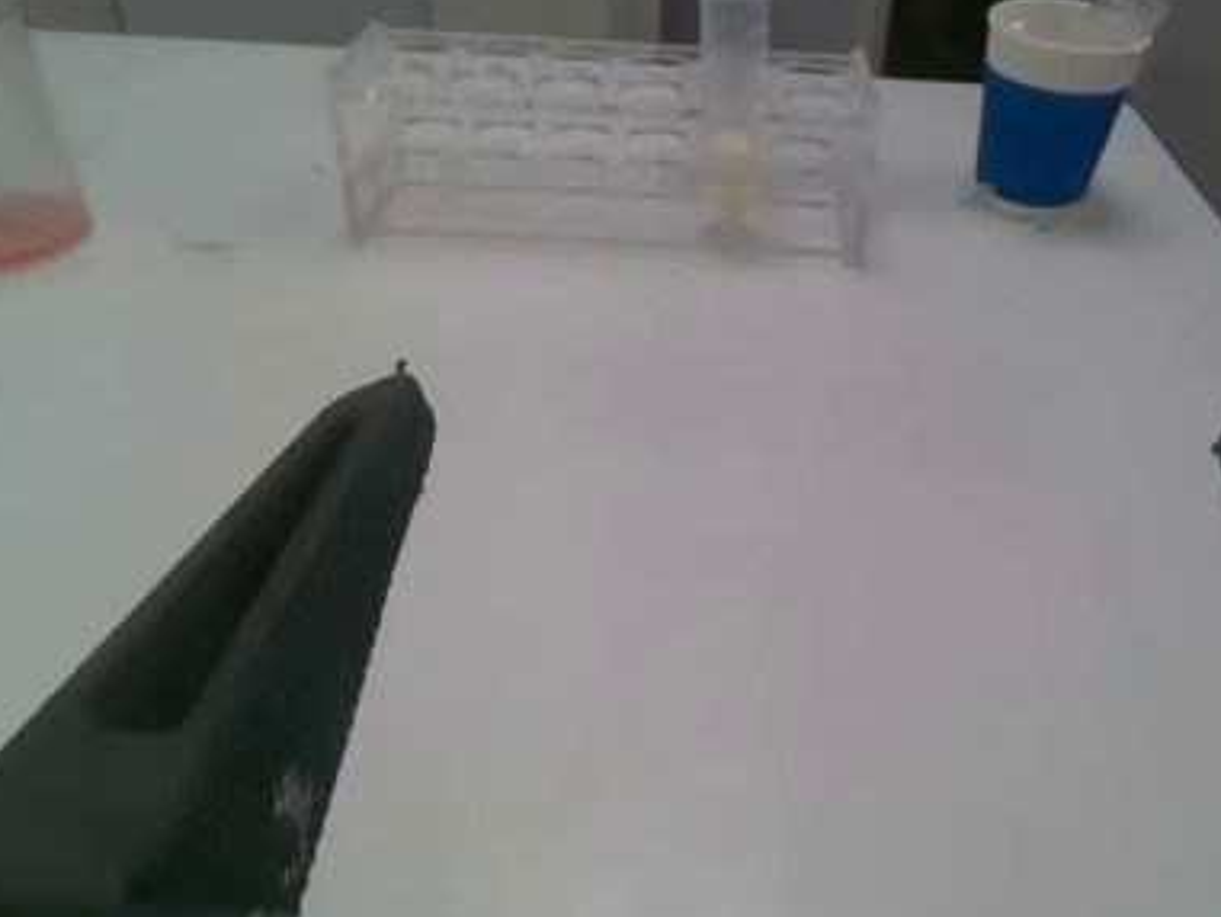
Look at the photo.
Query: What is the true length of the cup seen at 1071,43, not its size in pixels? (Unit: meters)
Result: Measured along its longest side, the cup seen at 1071,43 is about 0.100m.
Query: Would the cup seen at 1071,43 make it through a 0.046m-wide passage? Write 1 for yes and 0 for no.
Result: 0
